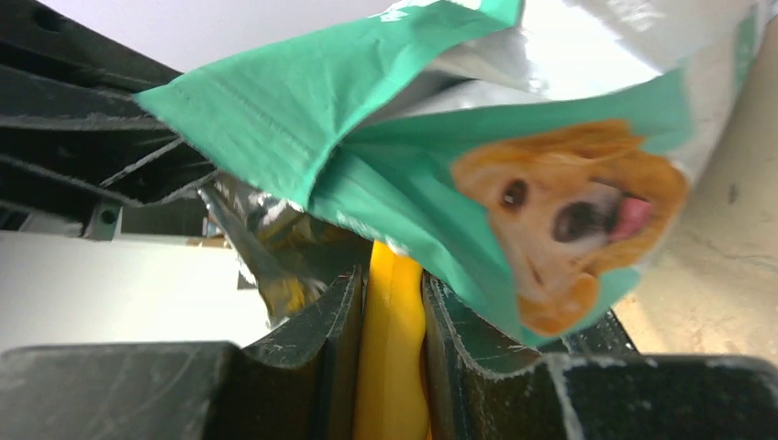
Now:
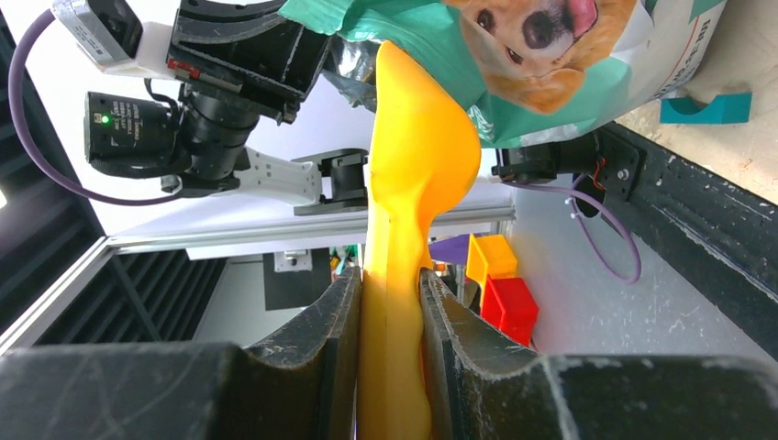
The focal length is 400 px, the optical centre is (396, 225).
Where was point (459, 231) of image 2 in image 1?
hidden
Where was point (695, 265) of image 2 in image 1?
hidden
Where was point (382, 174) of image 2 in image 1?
moved
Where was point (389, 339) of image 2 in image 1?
moved
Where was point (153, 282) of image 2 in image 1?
out of view
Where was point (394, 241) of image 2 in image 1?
moved
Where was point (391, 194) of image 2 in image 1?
moved
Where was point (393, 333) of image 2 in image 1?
moved
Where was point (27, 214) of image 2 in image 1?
out of view
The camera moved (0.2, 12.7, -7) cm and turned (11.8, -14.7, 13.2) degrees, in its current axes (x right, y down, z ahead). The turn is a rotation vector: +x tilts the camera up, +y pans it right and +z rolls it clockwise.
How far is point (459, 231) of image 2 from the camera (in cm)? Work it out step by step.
Same point in image 1: hidden, so can't triangulate
Estimated depth ≈ 99.0 cm
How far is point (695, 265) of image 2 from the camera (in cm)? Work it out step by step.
Same point in image 1: hidden, so can't triangulate
Estimated depth ≈ 40.0 cm
